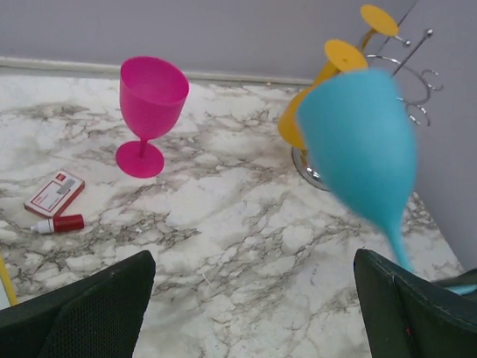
how long is the small red-and-white box at (x=56, y=194) actually, not in the image
In mm, please.
Answer:
71
how wide is the small red-and-white box at (x=56, y=194), more than 20 mm? Reply YES or NO.
Answer:
YES
